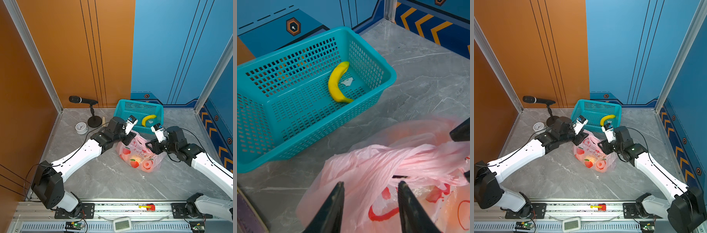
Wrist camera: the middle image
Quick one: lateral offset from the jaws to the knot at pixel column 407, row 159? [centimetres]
Approximately 4.2 cm right.

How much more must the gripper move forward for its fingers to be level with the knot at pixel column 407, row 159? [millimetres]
48 mm more.

